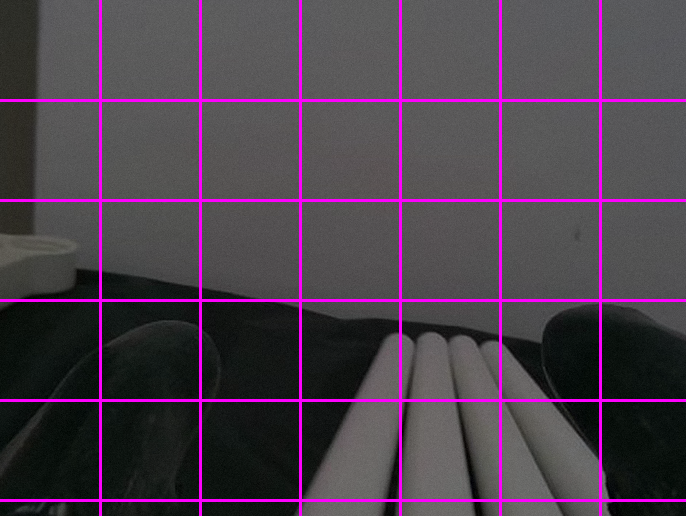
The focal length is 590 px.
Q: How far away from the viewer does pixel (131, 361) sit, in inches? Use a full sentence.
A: Relative to the camera, pixel (131, 361) sits at a depth of 2.9 inches.
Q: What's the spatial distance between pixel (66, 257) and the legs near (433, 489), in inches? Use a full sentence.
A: distance from pixel (66, 257) to the legs near (433, 489) is roughly 15.1 inches
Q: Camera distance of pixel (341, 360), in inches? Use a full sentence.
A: The image puts pixel (341, 360) at a depth of 16.8 inches.
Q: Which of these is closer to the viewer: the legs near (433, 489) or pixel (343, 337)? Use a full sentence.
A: Comparing how far the legs near (433, 489) and pixel (343, 337) are from the camera, the nearer is the legs near (433, 489).
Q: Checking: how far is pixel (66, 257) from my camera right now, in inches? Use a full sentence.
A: Pixel (66, 257) lies at roughly 19.1 inches from the camera.
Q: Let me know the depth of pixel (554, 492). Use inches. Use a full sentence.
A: The image puts pixel (554, 492) at a depth of 9.6 inches.
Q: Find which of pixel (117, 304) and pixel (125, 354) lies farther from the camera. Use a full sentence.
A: From the camera's viewpoint, the farther of pixel (117, 304) and pixel (125, 354) is pixel (117, 304).
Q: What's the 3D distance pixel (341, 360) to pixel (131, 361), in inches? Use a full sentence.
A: Pixel (341, 360) and pixel (131, 361) sit about 14.1 inches from each other.
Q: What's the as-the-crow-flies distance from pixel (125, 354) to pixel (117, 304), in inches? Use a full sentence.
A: The distance of pixel (125, 354) from pixel (117, 304) is about 15.9 inches.
